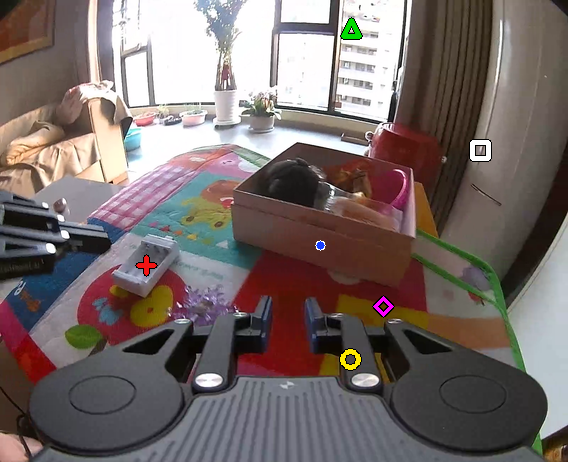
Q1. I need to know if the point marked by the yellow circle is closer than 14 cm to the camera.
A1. yes

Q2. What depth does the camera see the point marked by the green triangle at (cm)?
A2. 210.4

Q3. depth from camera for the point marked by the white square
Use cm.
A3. 64.6

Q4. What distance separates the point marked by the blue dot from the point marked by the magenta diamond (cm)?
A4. 8.9

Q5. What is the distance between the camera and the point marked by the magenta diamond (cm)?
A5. 24.5

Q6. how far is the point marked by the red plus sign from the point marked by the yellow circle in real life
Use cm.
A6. 26.8

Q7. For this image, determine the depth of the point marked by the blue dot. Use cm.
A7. 26.7

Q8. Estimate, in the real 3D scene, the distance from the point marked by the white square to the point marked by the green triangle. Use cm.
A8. 248.1

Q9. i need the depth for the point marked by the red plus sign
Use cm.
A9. 26.8

